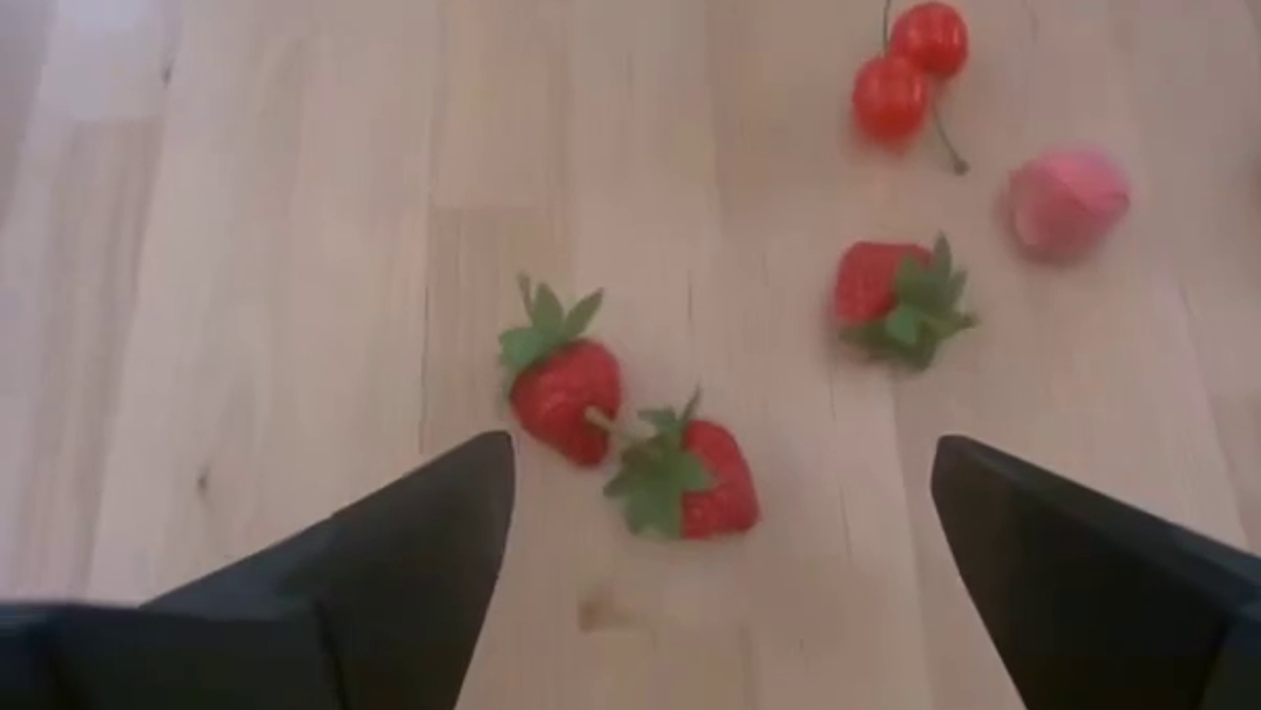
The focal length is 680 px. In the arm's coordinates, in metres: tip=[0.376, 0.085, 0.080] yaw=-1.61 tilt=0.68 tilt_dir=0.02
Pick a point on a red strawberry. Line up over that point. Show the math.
Red strawberry: at (681, 484)
Going straight down, the gripper lands at: (723, 515)
Gap right in the image: about -0.010 m
Gap up in the image: about 0.007 m
Image right, in the arm's axes = (cos(yaw), sin(yaw)) = (cos(-1.61), sin(-1.61)) = (-0.039, -0.999)
Image up, in the arm's axes = (-sin(yaw), cos(yaw)) = (0.999, -0.039)
Move = gap right * image right + gap up * image up = -0.010 * (-0.039, -0.999) + 0.007 * (0.999, -0.039) = (0.007, 0.010) m
Target = tip + move = (0.376, 0.085) + (0.007, 0.010) = (0.383, 0.095) m
Distance to move = sqrt(0.007^2 + 0.010^2) = 0.012 m
Already lined up (within 0.02 m)? 0.012 < 0.02, so yes
